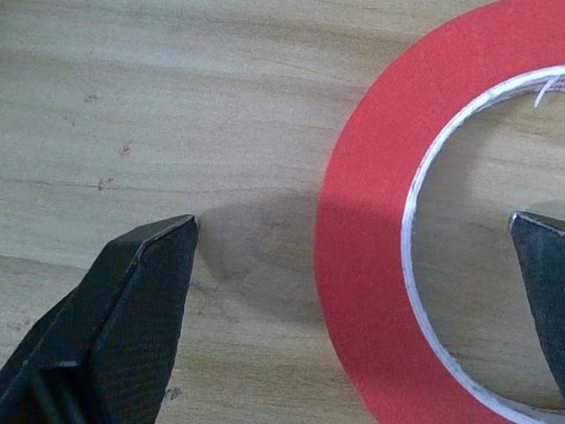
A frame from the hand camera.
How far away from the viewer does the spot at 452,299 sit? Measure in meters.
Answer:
0.104
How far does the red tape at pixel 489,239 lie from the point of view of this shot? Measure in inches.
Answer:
4.2
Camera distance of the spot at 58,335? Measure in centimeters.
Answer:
6.2
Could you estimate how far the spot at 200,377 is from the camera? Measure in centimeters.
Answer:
10.5
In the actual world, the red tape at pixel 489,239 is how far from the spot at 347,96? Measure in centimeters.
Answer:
4.9
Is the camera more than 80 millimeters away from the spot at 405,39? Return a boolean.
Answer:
True
